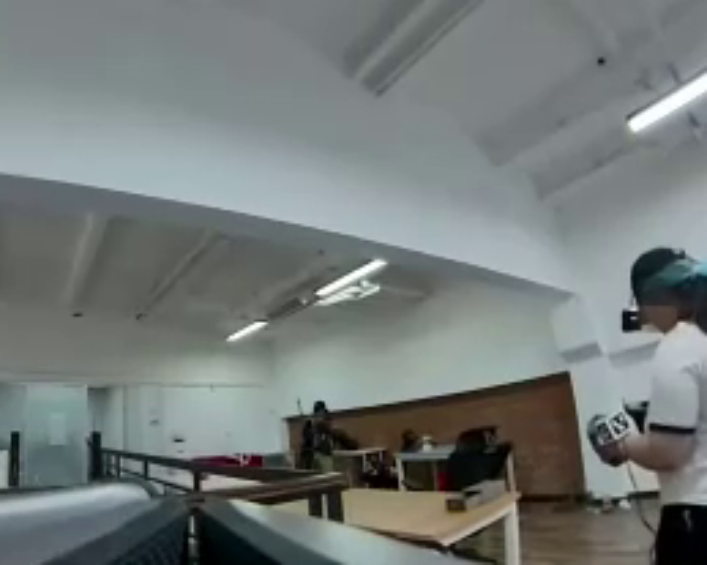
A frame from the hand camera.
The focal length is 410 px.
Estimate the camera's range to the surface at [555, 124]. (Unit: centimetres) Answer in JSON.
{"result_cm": 354.5}

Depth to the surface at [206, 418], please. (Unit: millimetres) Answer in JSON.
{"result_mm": 6500}

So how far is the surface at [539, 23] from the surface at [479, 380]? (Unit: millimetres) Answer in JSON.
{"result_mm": 3819}

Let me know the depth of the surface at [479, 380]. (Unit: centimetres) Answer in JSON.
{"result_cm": 521.1}

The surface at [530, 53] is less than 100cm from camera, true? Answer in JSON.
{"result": false}

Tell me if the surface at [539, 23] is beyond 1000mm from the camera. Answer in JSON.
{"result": true}

